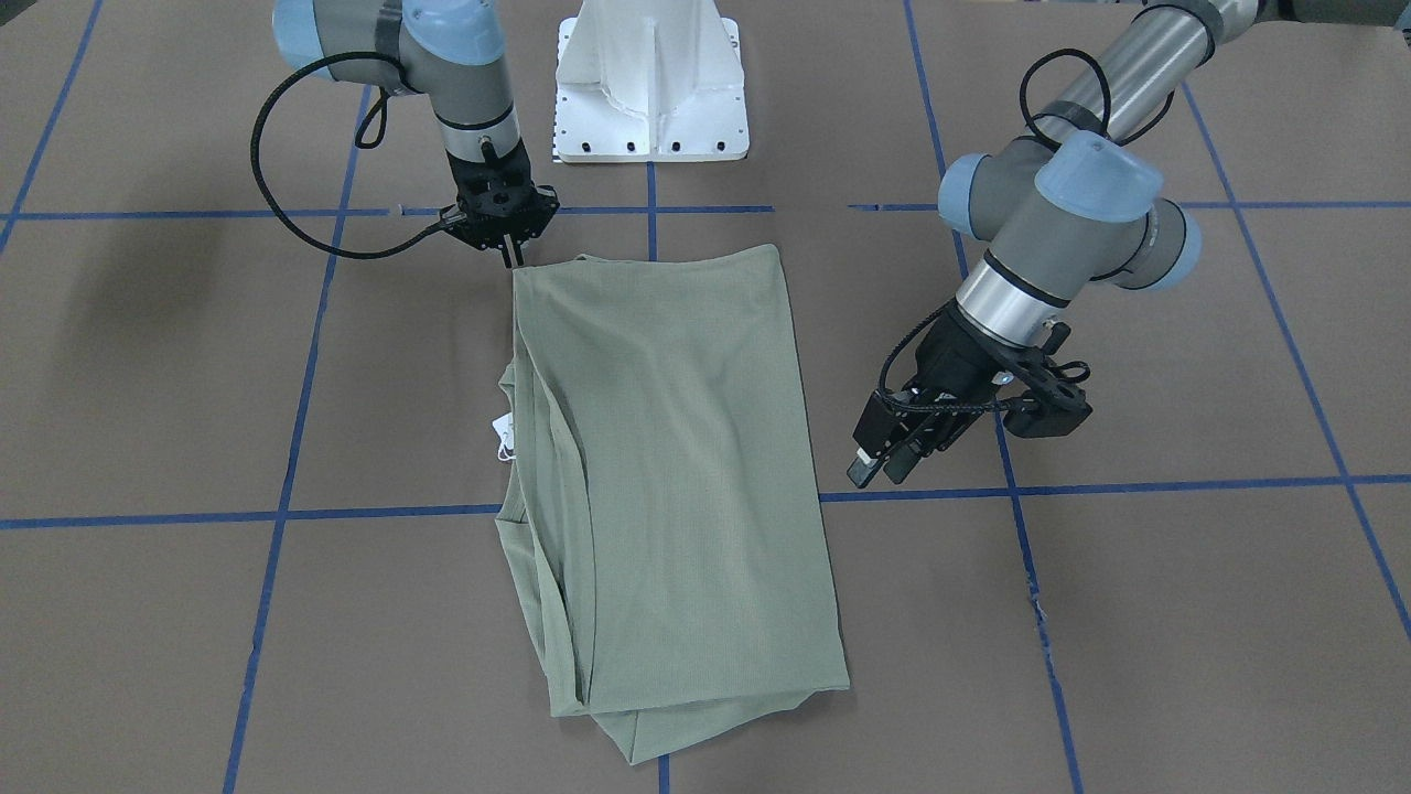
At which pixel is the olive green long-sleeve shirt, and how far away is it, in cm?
(661, 515), 81.8 cm
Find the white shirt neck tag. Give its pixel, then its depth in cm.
(504, 426), 85.8 cm
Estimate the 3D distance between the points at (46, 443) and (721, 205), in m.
0.82
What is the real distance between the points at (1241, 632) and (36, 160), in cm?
154.5
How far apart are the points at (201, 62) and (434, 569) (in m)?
0.83
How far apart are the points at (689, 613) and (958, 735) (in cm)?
29.0
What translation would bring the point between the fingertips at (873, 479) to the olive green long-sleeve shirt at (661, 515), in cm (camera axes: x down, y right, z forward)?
5.0, -20.4, 10.9
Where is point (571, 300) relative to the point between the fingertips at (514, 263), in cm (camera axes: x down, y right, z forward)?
4.6, 7.0, -0.4
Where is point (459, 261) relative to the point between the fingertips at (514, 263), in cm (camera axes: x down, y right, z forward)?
-0.9, -7.9, 3.9
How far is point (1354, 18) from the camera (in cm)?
70.7
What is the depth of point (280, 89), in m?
1.05
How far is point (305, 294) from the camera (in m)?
0.92
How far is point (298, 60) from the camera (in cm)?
66.6
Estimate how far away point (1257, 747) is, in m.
0.76
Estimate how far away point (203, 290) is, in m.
0.92
